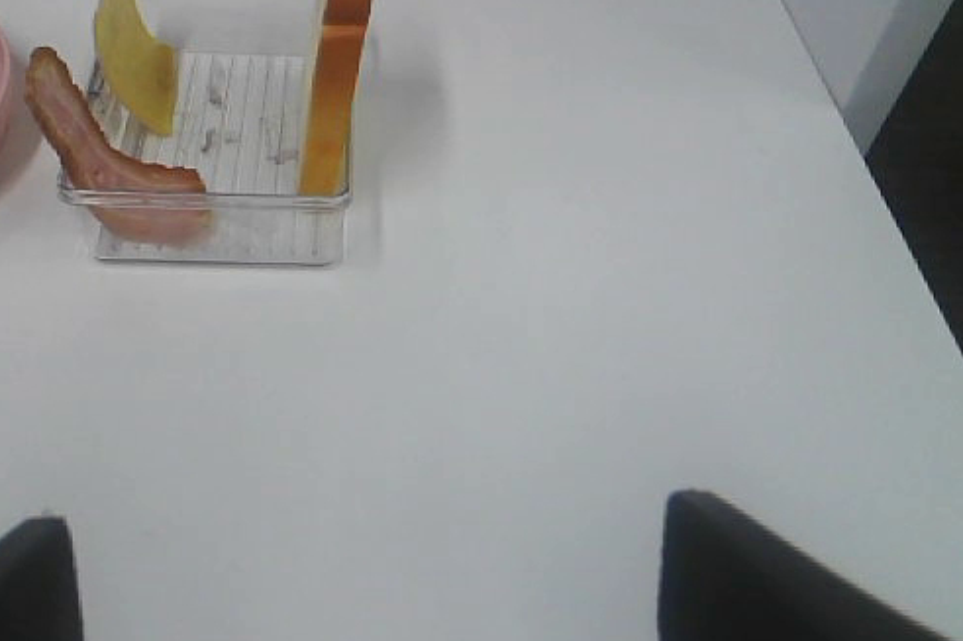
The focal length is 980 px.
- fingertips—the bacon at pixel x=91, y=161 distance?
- Roughly 364 mm.
